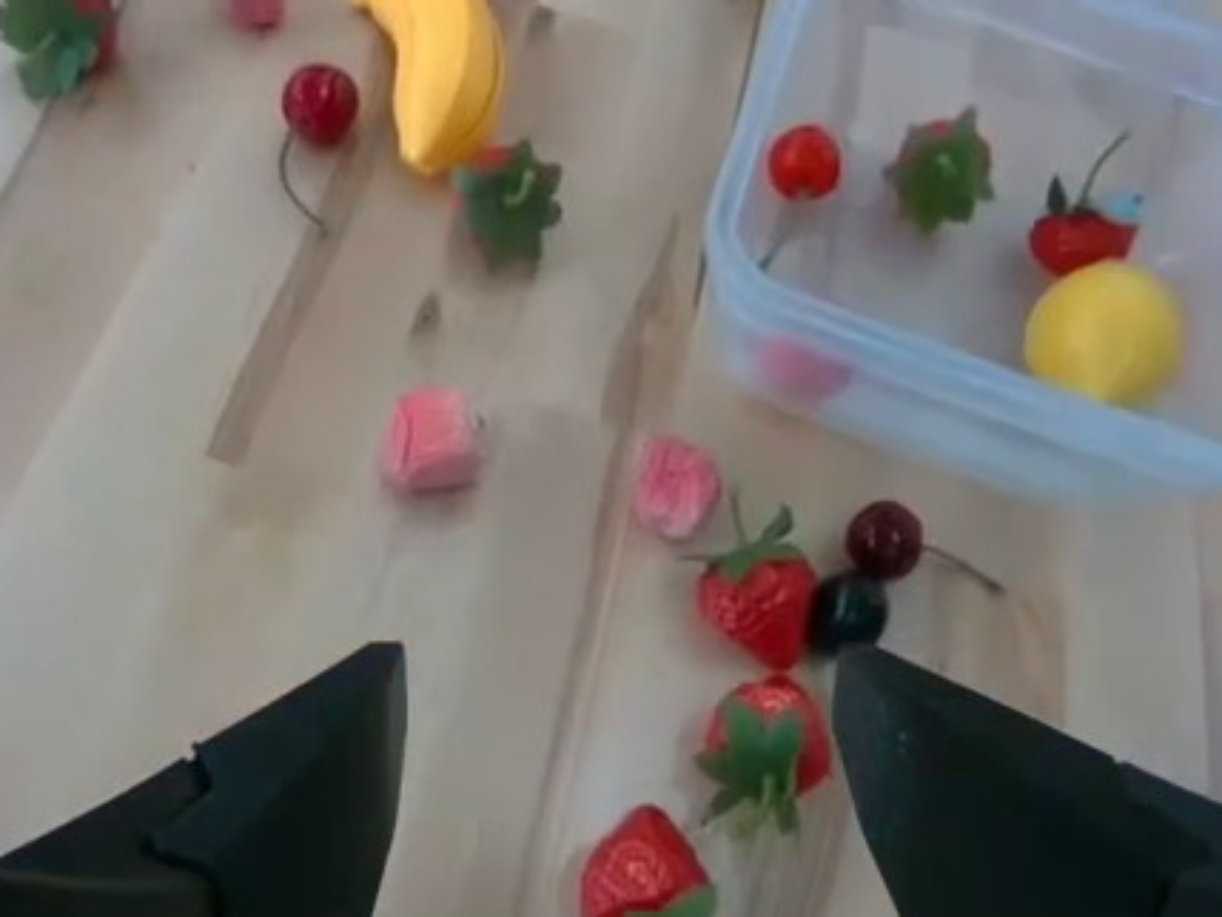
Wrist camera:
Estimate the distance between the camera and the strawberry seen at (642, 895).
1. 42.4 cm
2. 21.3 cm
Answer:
2
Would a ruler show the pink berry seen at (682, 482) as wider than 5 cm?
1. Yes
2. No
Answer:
2
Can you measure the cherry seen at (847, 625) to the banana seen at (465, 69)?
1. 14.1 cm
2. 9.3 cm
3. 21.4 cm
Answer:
3
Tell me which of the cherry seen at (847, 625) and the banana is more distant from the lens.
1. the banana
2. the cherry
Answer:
1
